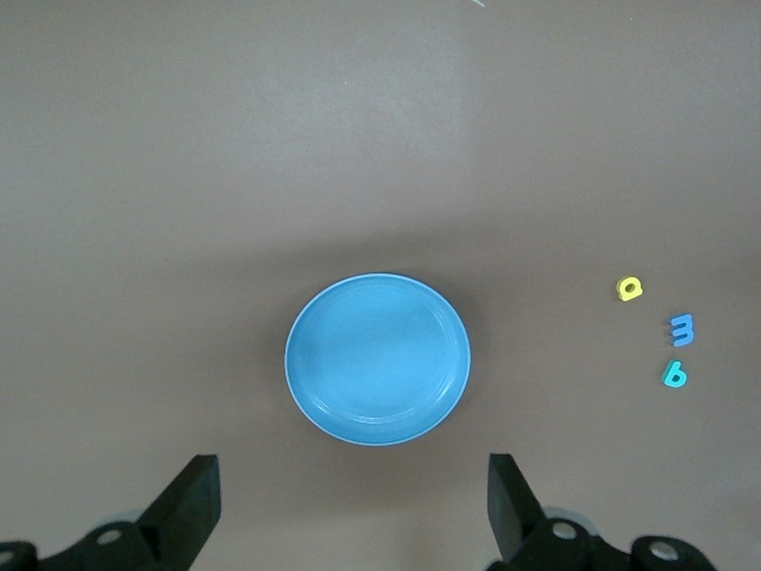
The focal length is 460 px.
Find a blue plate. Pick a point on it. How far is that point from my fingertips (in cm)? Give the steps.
Where the fingertips would meet: pixel (355, 464), depth ~ 16.4 cm
Blue plate: pixel (378, 347), depth ~ 51.0 cm
Forward = object depth - fingertip depth = 51.0 - 16.4 = 34.6 cm
Right of the fingertips ~ 0.4 cm
Down from the fingertips ~ 0.1 cm
Total distance = sqrt(forward**2 + right**2 + down**2) = sqrt(34.6**2 + 0.4**2 + 0.1**2) = 34.6 cm
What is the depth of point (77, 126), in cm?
43.9
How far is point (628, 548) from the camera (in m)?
0.608
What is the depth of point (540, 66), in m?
0.448
